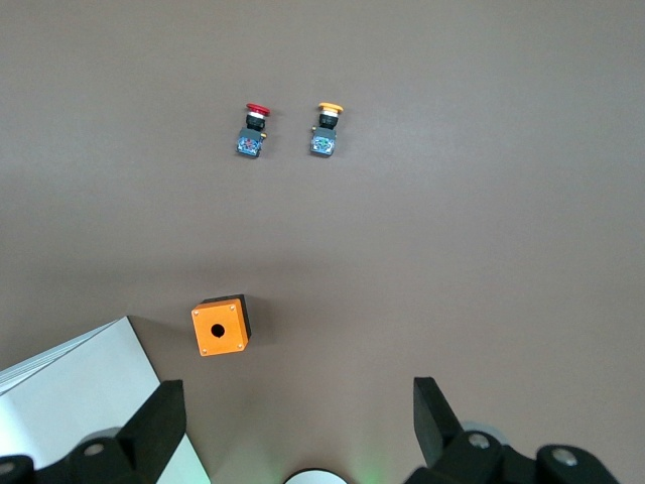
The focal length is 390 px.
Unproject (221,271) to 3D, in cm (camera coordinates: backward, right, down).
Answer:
(-66.5, -17.7, 4.8)

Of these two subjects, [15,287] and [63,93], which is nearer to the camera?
[63,93]

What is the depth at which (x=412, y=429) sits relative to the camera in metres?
0.70

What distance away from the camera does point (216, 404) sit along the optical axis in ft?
2.29

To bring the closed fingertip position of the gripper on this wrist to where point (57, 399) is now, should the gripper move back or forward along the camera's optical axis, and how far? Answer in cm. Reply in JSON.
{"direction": "forward", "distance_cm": 29.6}

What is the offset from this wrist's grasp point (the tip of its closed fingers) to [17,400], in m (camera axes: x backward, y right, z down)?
(-0.248, -0.316, 0.107)

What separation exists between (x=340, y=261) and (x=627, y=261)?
0.49 m

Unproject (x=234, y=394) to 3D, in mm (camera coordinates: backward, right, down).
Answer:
(-696, -162, 271)

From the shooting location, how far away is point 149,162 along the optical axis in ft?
2.10

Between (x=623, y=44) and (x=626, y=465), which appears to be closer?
(x=623, y=44)

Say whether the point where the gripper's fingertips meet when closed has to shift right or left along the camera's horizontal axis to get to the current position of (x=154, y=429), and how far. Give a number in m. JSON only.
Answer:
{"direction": "left", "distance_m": 0.043}

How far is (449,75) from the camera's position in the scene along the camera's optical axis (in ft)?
2.02

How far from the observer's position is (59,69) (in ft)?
2.04

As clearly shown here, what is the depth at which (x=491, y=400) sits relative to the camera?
69.3cm

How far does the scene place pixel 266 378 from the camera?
2.269 ft

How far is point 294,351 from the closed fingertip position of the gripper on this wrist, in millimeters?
538

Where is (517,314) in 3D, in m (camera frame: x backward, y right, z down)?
(-0.670, 0.333, 0.122)

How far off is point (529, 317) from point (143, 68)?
765 mm

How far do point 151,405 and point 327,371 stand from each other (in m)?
0.59

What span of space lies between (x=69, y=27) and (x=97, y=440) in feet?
2.39

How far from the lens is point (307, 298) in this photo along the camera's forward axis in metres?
0.67

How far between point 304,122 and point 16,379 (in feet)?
1.70

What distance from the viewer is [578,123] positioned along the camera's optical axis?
62.4 cm

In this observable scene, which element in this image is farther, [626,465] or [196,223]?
[626,465]

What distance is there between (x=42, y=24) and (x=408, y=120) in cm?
60.0
